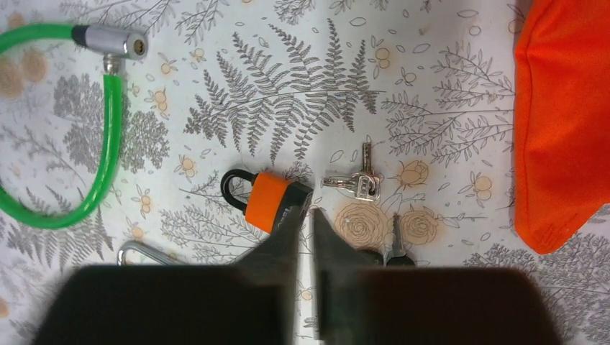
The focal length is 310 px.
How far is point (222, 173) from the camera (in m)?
0.258
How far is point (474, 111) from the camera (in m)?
0.199
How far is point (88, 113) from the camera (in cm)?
28.4
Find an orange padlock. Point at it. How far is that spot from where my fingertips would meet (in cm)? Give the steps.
Where the fingertips would meet: pixel (306, 214), depth ≈ 14.9 cm
Orange padlock: pixel (278, 194), depth ≈ 22.5 cm
Forward = object depth - fingertip depth = 22.5 - 14.9 = 7.6 cm
Right of the fingertips ≈ -2.0 cm
Down from the fingertips ≈ -0.5 cm
Total distance = sqrt(forward^2 + right^2 + down^2) = sqrt(7.6^2 + (-2.0)^2 + (-0.5)^2) = 7.9 cm
